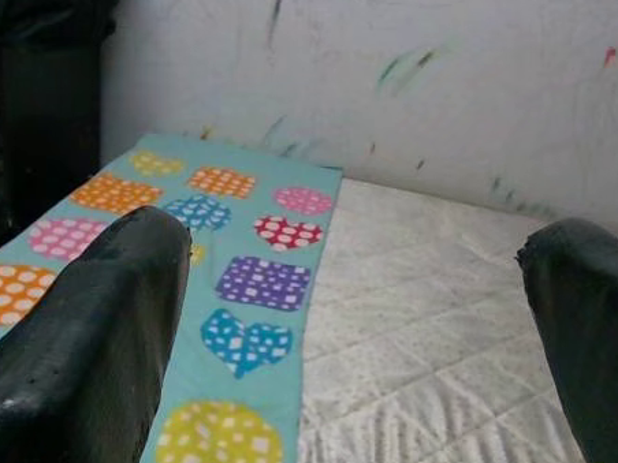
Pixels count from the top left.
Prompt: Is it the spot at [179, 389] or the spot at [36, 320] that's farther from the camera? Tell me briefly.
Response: The spot at [179, 389] sits farther back.

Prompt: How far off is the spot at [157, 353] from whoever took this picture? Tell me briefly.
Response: 8.4 centimetres from the camera.

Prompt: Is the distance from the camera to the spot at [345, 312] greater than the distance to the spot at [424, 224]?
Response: No

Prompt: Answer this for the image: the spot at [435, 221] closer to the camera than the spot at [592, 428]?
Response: No

